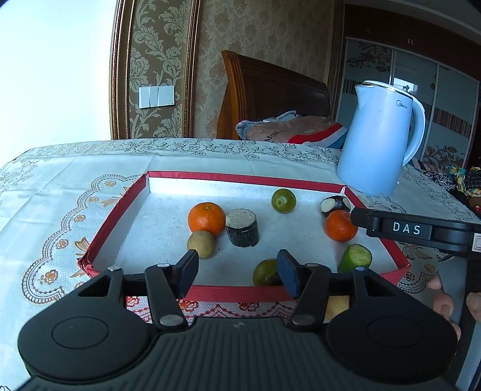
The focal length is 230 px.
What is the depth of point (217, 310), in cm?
17.6
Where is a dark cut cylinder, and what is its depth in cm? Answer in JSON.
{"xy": [242, 228], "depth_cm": 22.8}
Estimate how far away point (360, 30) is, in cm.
242.1
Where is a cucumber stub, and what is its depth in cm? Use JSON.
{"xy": [355, 258], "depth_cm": 20.1}
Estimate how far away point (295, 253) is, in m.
0.244
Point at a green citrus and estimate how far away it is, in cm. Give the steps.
Location: (283, 201)
Edges: (274, 192), (292, 210)
Apparent size = √((292 - 274)² + (210 - 192)²) = 25 px
True size ≈ 3.5 cm
Depth = focal length × true size / apparent size = 230 × 3.5 / 25 = 32.2 cm
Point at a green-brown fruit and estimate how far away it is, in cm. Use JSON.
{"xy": [266, 273], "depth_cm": 17.8}
